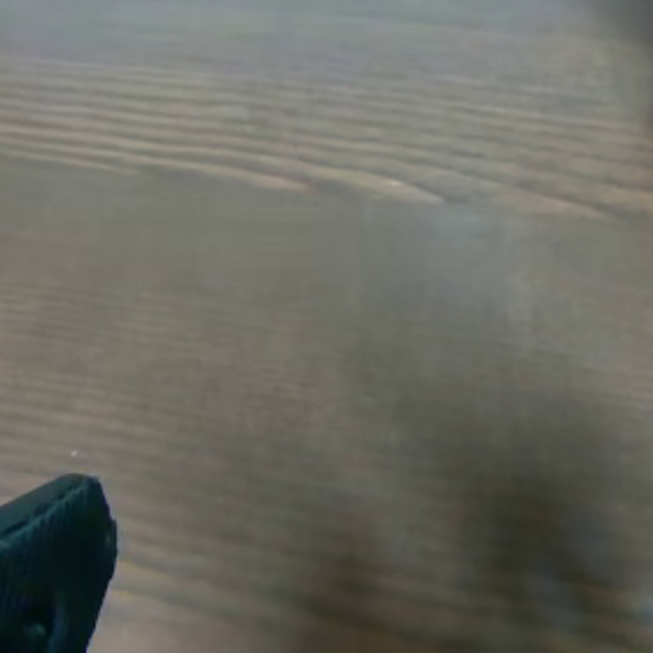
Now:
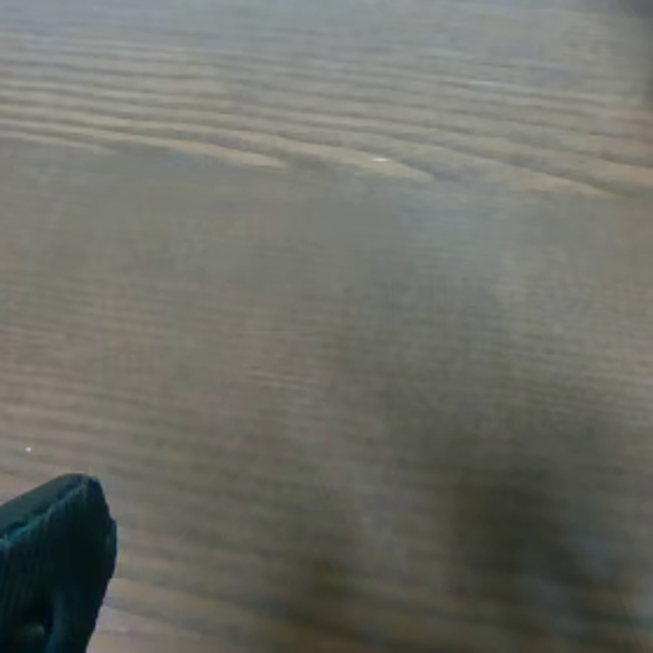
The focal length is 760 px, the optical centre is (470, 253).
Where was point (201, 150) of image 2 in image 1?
[227, 173]
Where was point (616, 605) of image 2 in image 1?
[612, 601]
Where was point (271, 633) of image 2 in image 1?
[298, 623]
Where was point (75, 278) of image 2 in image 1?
[113, 295]
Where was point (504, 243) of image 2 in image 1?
[511, 264]
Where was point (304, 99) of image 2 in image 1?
[323, 124]
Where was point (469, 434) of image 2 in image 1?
[478, 444]
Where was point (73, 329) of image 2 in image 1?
[112, 343]
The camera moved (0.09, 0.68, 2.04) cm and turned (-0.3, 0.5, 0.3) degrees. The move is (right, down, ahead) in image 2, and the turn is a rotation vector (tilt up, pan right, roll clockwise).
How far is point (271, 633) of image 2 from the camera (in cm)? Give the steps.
In image 1: (298, 623)
Lens distortion: small
Without the rotation = (298, 623) rotated by (0.3, -0.5, -0.3) degrees = (293, 620)
Parallax in x = 293 − 271 = 22 px
Pixels from centre = 293 − 470 = -177 px
Depth = (focal length × move right − pixels from centre × move ahead) / parallax = (760 × 0.09 − (-177) × 2.04) / 22 = (68.4 − (-361.08)) / 22 = 429.48 / 22 = 19.5 cm
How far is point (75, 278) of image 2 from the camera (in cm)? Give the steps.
In image 1: (113, 295)
Lens distortion: small
Without the rotation = (113, 295) rotated by (0.3, -0.5, -0.3) degrees = (105, 293)
Parallax in x = 105 − 75 = 30 px
Pixels from centre = 105 − 470 = -365 px
Depth = (focal length × move right − pixels from centre × move ahead) / parallax = (760 × 0.09 − (-365) × 2.04) / 30 = (68.4 − (-744.6)) / 30 = 813 / 30 = 27.1 cm
